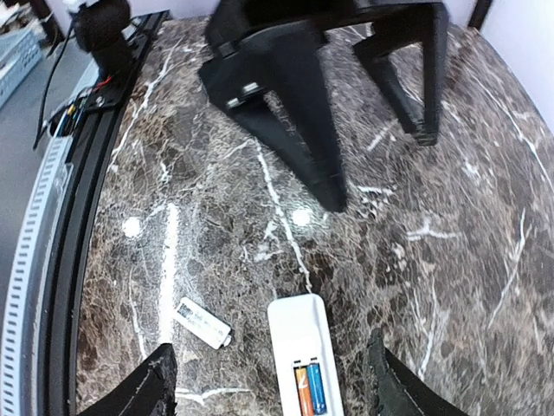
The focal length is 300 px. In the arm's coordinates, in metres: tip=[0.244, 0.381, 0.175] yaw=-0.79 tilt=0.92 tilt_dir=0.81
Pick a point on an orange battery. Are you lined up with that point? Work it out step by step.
Orange battery: at (303, 385)
Going straight down, the gripper lands at: (277, 353)
Error right in the image ≈ 0.021 m
Error up in the image ≈ -0.027 m
Image right, in the arm's axes = (cos(yaw), sin(yaw)) = (cos(-0.79), sin(-0.79)) = (0.704, -0.710)
Image up, in the arm's axes = (-sin(yaw), cos(yaw)) = (0.710, 0.704)
Move = error right × image right + error up × image up = 0.021 × (0.704, -0.710) + (-0.027) × (0.710, 0.704) = (-0.004, -0.034) m
New position = tip + move = (0.244, 0.381) + (-0.004, -0.034) = (0.240, 0.347) m
Length of the move = √((-0.004)² + (-0.034)²) = 0.034 m
Lined up (within 0.02 m)? 0.034 ≥ 0.02, so no
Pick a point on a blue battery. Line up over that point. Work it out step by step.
Blue battery: at (314, 372)
Going straight down, the gripper lands at: (277, 353)
Error right in the image ≈ 0.030 m
Error up in the image ≈ -0.016 m
Image right, in the arm's axes = (cos(yaw), sin(yaw)) = (cos(-0.79), sin(-0.79)) = (0.704, -0.710)
Image up, in the arm's axes = (-sin(yaw), cos(yaw)) = (0.710, 0.704)
Move = error right × image right + error up × image up = 0.030 × (0.704, -0.710) + (-0.016) × (0.710, 0.704) = (0.010, -0.033) m
New position = tip + move = (0.244, 0.381) + (0.010, -0.033) = (0.254, 0.348) m
Length of the move = √(0.010² + (-0.033)²) = 0.034 m
Lined up before the move (within 0.02 m)? 0.034 ≥ 0.02, so no
